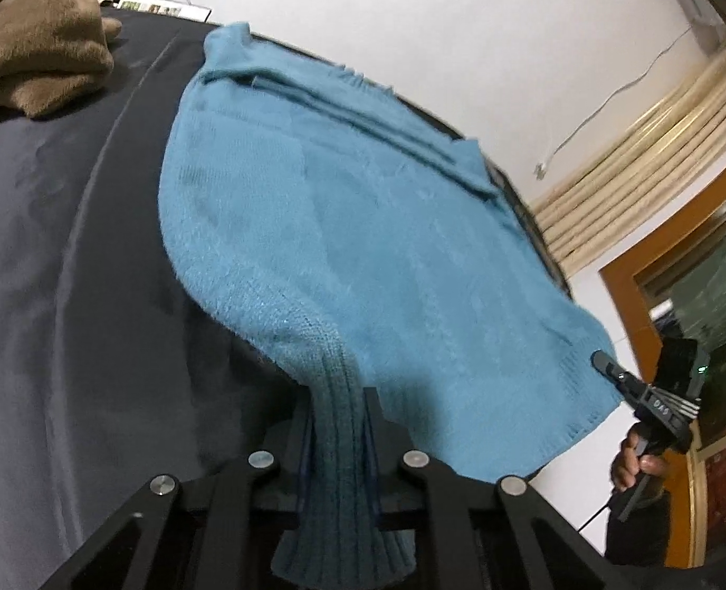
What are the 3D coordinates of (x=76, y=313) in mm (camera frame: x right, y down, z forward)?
(-113, 6, 91)

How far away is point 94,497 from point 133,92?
27.4cm

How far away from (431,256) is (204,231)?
180 mm

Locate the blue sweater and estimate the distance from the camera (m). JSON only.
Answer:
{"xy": [359, 248], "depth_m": 0.207}

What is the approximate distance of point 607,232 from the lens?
3.043 ft

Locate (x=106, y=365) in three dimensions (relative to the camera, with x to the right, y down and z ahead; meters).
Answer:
(-0.095, 0.026, 0.091)

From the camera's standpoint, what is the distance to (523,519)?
2.05 inches

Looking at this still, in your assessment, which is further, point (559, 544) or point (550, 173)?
point (550, 173)

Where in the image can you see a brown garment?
[9, 43]

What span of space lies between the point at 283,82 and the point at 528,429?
381 mm

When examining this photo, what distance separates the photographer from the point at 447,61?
2.770ft

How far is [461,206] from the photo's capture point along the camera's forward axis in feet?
1.213

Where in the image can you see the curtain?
[643,165]

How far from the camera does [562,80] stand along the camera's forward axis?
82.5cm

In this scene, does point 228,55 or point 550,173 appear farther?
point 550,173

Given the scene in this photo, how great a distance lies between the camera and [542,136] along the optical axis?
3.372 feet

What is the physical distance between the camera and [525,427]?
214mm

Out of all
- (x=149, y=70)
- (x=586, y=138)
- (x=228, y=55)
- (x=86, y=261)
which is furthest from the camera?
(x=586, y=138)

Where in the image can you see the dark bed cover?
(41,282)

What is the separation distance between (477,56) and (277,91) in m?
0.948

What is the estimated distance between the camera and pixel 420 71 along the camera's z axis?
0.881 meters
